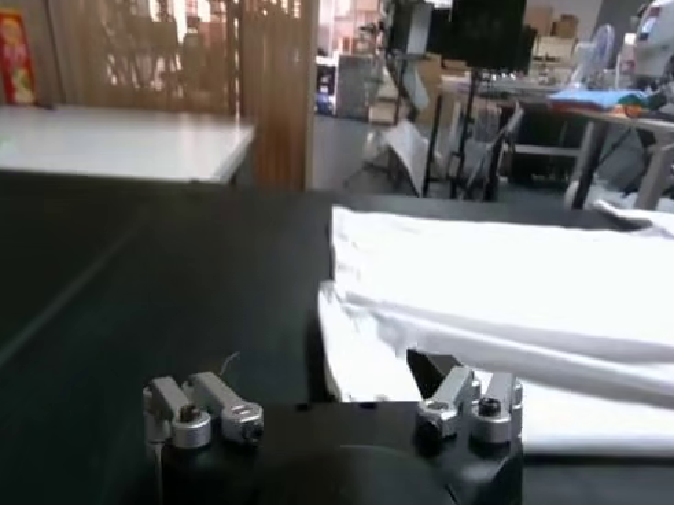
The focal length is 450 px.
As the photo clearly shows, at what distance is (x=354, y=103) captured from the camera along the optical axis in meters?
6.19

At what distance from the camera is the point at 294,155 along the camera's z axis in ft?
3.40

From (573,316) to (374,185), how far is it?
123.05 inches

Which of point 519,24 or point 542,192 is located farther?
point 542,192

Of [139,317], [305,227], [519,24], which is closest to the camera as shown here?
[139,317]

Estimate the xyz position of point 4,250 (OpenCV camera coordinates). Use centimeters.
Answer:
(-29.2, -0.2, 37.5)

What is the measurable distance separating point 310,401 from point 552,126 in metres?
4.05

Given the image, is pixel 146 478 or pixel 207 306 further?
pixel 207 306

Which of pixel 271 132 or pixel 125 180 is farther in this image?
pixel 271 132

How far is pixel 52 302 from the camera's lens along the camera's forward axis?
312mm

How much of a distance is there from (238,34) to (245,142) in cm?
43.1

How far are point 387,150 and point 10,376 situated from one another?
3609 mm

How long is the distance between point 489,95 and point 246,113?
1.64m

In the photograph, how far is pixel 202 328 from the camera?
30.2cm

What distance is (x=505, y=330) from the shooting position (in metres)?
0.32

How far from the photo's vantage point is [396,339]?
0.972 ft

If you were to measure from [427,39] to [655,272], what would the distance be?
268.9 centimetres

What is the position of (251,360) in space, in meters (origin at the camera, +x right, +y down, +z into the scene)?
(-0.053, 0.067, 0.278)

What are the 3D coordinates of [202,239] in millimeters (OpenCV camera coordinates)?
(-131, -13, 430)

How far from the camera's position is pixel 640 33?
2442 mm

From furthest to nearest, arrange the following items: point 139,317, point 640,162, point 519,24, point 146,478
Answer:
1. point 640,162
2. point 519,24
3. point 139,317
4. point 146,478

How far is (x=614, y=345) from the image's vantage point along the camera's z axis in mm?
311

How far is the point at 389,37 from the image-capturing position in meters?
2.97
